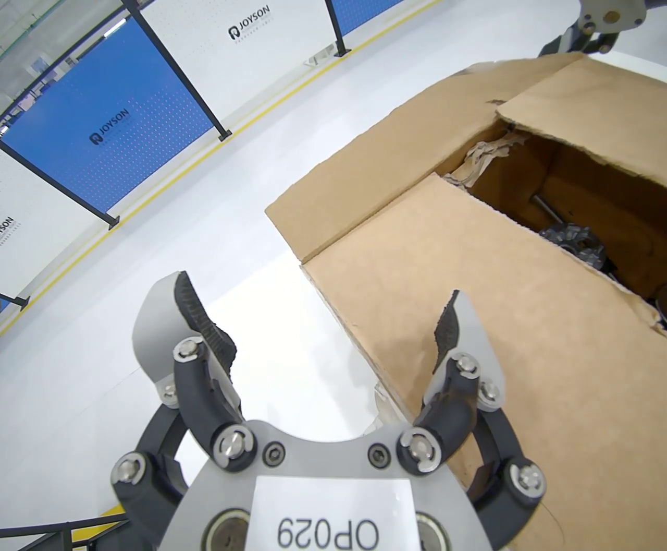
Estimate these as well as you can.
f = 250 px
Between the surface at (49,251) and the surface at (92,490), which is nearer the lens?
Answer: The surface at (92,490)
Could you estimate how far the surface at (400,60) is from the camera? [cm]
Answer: Roughly 196 cm
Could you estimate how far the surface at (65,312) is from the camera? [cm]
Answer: Roughly 197 cm
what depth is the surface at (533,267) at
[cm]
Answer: Roughly 11 cm
